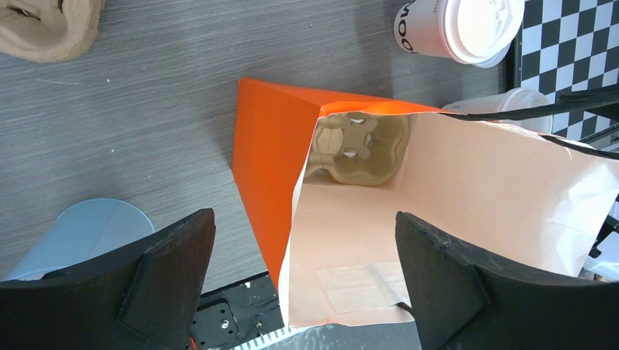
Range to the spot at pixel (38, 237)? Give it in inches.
13.5 in
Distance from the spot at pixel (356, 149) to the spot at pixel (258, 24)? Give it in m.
0.196 m
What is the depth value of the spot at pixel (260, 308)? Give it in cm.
46.6 cm
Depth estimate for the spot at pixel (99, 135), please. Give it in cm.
33.1 cm
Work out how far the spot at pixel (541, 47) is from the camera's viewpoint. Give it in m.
0.461 m
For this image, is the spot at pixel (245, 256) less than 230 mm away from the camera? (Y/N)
N
